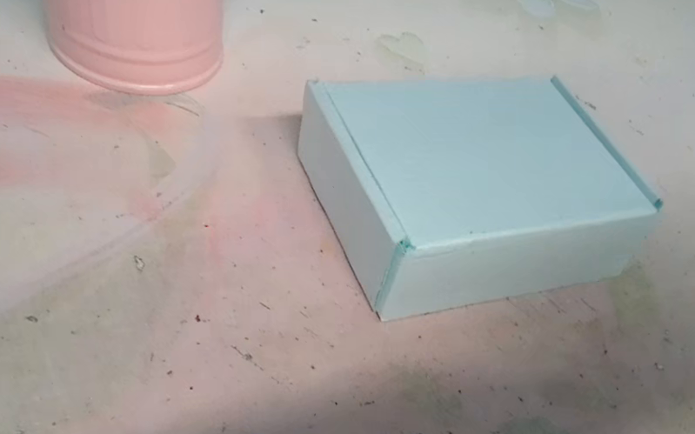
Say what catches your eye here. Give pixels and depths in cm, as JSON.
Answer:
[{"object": "closed pale blue box", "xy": [474, 187], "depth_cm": 27.7}]

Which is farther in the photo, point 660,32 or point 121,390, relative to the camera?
point 660,32

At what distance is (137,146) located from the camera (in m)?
0.310

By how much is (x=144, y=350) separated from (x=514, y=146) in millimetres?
198

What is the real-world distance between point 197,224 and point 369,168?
84 millimetres

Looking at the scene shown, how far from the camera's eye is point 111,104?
32.8 cm

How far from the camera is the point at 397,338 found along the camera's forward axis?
0.259 m

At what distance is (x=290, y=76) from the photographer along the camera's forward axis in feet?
1.261

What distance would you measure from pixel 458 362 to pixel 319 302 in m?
0.068

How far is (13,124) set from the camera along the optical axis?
30.2 cm

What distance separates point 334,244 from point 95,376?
0.124m

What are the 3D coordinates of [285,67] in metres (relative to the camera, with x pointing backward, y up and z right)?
(-0.390, 0.079, -0.038)

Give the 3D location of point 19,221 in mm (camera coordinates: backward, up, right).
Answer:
(-261, -4, -141)

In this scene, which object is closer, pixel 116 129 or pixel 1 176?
pixel 1 176

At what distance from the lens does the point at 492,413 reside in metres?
0.242

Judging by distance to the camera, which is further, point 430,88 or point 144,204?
point 430,88

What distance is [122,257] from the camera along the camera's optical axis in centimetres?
25.9

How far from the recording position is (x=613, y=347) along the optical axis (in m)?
0.287
